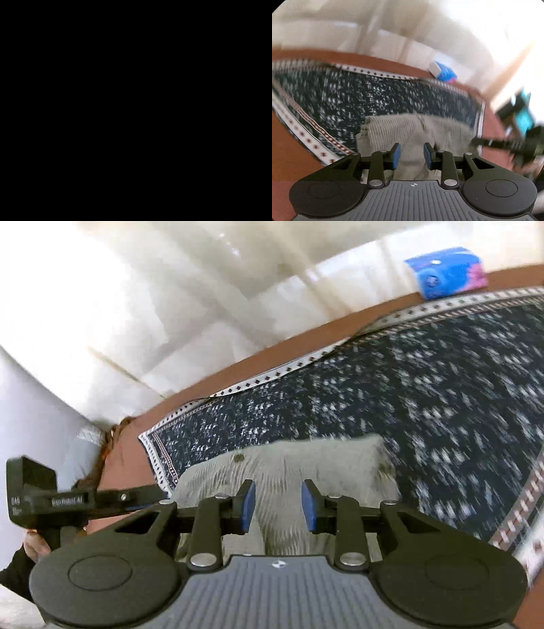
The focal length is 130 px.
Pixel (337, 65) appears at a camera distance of 315 mm.
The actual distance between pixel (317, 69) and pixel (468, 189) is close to 404 mm.
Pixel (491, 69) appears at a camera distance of 740 mm.
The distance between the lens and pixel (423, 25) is 414 mm.
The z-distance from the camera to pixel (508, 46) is 570 mm.
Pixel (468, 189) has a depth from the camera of 52 mm.
